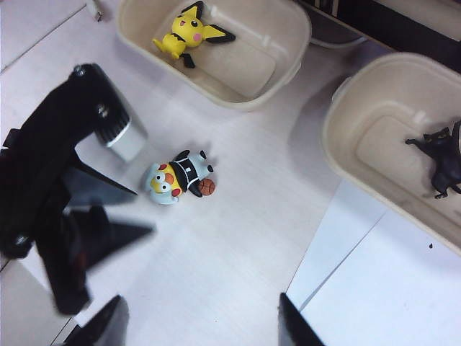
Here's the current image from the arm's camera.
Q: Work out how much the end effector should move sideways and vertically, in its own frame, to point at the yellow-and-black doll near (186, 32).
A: 4.7 centimetres to the left, then 2.7 centimetres up.
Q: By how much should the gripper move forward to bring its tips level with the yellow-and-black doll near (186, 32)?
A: Roughly 29.6 centimetres.
